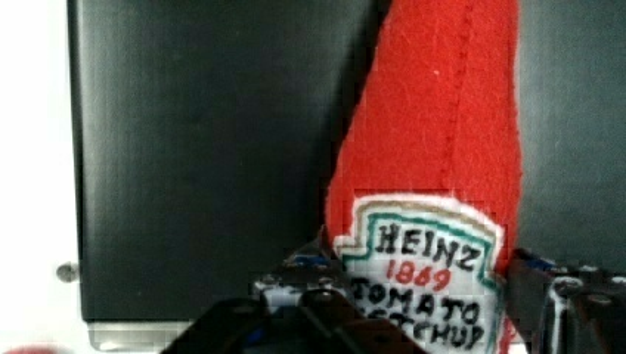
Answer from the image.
[INFO] more distant: point (273, 238) or point (355, 261): point (273, 238)
[INFO] measured distance point (362, 62) to point (291, 105): 1.3 in
[INFO] estimated 3D distance, point (533, 162) to point (170, 134): 5.8 in
[INFO] lens-to-point (533, 162) distance: 7.5 in
[INFO] point (362, 62) distance from lens: 6.9 in
